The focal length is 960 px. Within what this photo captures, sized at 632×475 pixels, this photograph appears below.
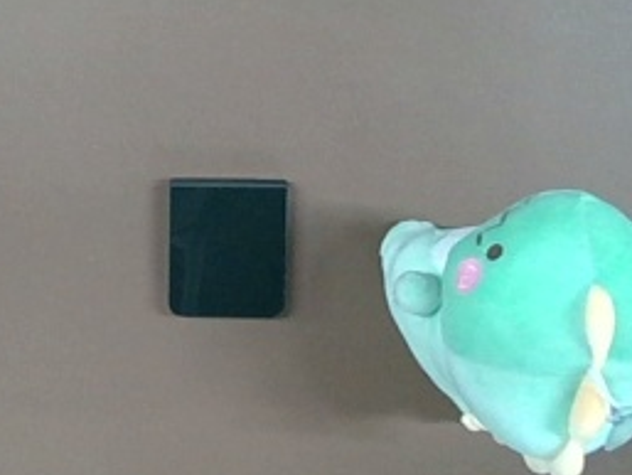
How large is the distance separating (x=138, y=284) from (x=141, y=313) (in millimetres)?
19

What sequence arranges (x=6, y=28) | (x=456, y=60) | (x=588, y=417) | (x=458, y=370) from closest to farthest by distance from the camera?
(x=588, y=417), (x=458, y=370), (x=6, y=28), (x=456, y=60)

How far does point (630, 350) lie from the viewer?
0.43 m

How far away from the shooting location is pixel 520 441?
46.1 cm

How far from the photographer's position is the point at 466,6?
585mm

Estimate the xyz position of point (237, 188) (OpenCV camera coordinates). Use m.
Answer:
(-0.049, -0.030, 0.575)

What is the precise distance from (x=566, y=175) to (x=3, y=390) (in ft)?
1.23

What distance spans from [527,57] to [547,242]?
0.624 feet

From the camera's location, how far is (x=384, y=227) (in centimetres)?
60.1

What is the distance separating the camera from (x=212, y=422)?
60.7cm

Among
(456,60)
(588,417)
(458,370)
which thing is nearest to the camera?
(588,417)

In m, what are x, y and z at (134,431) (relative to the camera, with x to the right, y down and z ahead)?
(-0.117, 0.125, 0.602)

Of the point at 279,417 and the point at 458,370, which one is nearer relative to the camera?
the point at 458,370

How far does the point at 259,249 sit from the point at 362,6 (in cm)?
15.8

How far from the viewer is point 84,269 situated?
582mm

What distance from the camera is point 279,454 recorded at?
0.62 metres

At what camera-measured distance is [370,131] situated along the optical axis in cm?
59.0

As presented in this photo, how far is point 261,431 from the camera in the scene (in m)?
0.61

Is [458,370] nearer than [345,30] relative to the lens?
Yes

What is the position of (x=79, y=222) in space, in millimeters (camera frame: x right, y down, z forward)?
(-147, -9, 577)

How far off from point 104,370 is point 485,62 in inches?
11.85
